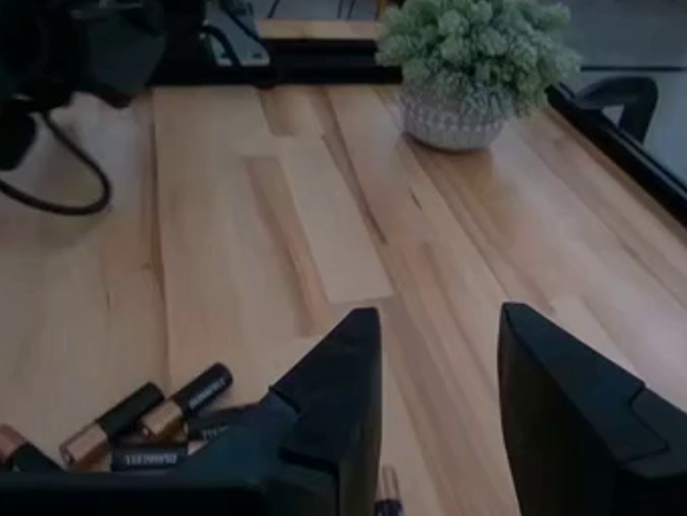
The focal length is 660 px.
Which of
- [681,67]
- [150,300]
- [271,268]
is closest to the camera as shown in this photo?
[150,300]

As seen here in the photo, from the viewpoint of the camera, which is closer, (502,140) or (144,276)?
(144,276)

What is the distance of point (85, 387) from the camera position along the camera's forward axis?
0.327m

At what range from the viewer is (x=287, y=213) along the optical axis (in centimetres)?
45.9

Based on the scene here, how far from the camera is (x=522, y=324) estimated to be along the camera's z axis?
0.097 metres

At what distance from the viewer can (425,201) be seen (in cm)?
48.9

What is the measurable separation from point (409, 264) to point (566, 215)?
0.146 meters

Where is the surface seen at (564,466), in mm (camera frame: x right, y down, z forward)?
(25, 23, 75)

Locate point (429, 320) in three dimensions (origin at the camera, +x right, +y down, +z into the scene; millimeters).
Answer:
(50, 36, 387)

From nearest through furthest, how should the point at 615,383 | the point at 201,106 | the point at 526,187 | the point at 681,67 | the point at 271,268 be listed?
the point at 615,383 < the point at 271,268 < the point at 526,187 < the point at 201,106 < the point at 681,67

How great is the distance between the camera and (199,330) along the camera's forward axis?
36.4 cm

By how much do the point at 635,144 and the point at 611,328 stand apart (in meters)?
0.235

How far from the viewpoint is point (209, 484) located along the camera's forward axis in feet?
0.121

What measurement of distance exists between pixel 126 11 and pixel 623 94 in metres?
0.459

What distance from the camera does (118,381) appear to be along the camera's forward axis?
13.04 inches

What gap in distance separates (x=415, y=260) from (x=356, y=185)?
0.094m

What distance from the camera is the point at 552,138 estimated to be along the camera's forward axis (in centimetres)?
59.6

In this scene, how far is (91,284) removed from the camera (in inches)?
15.14

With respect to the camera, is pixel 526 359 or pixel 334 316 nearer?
pixel 526 359

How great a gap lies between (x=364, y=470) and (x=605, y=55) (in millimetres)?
3537

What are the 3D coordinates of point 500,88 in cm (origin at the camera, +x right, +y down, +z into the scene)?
(11.8, -12.8, 48.7)

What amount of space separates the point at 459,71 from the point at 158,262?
0.846 feet

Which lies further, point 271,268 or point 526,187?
point 526,187
